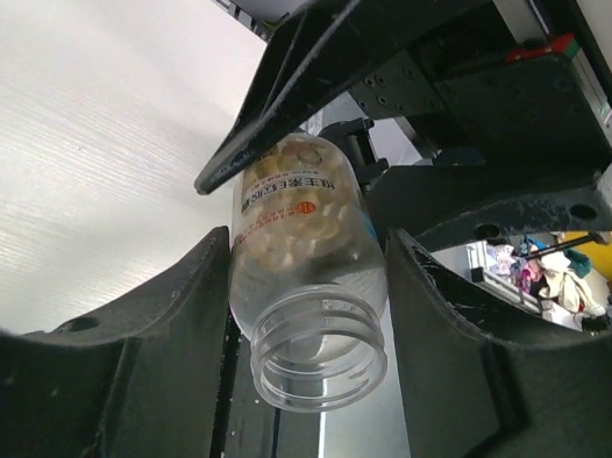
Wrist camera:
What's the grasp width for the bottle at (307, 300)? Roughly is fine.
46 mm.
Give the true size of the bottle at (307, 300) along its longest axis. Roughly is fine.
94 mm.
Tell me the distance between the camera and the bottle at (307, 300). Roughly is fine.
123 mm.
